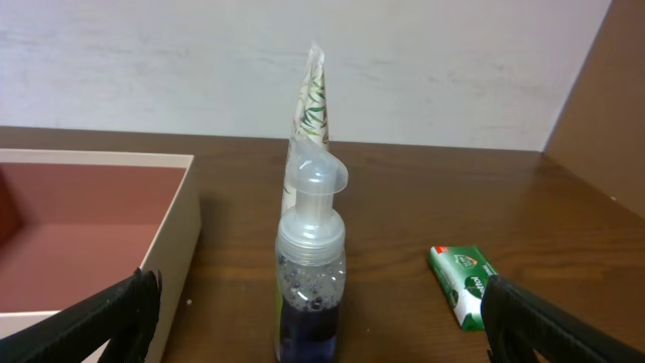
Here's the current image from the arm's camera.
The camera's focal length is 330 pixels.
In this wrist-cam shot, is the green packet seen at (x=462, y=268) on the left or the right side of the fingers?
right
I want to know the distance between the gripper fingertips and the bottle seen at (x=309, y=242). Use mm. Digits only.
89
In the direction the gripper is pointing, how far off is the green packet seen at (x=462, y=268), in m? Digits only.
0.182
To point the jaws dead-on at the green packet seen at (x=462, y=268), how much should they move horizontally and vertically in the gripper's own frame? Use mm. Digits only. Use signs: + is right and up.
[137, -139]
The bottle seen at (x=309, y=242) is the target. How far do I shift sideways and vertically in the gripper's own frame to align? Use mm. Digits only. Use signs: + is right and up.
[-6, -37]
